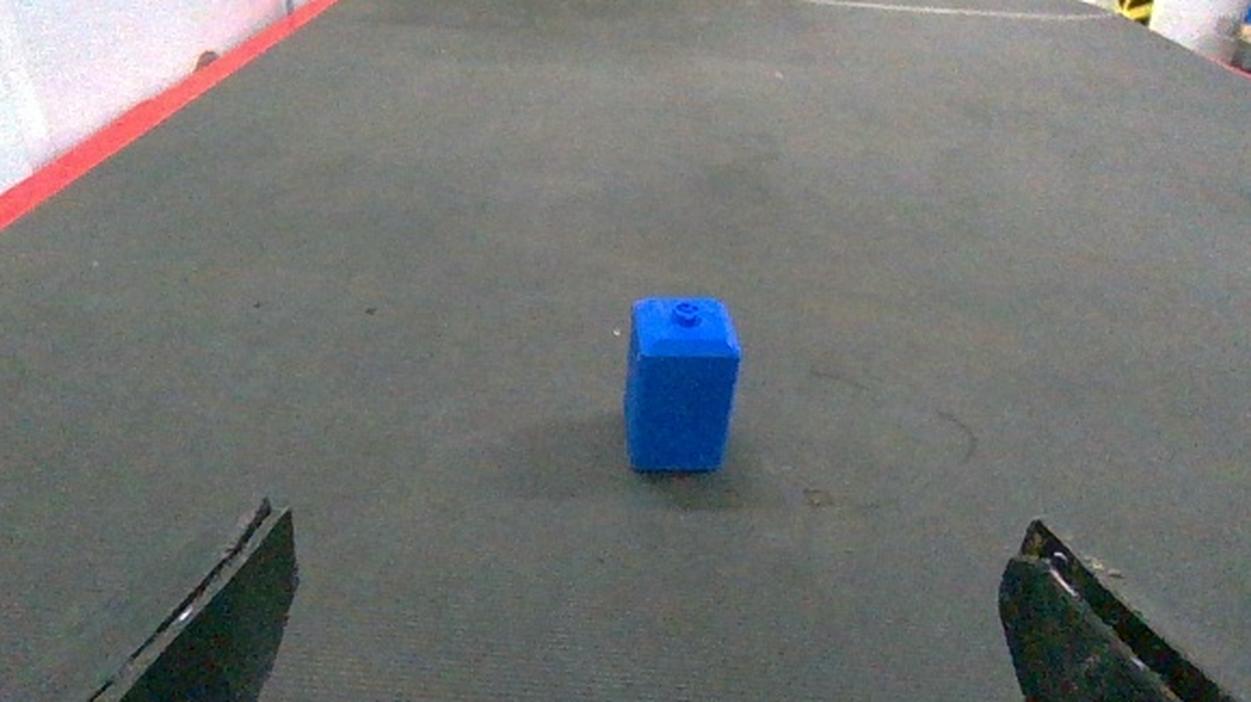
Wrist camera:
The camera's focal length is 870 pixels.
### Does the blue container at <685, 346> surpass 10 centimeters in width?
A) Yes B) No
B) No

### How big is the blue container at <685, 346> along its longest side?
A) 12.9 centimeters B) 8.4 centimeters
B) 8.4 centimeters

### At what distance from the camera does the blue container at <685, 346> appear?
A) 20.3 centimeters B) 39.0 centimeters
B) 39.0 centimeters

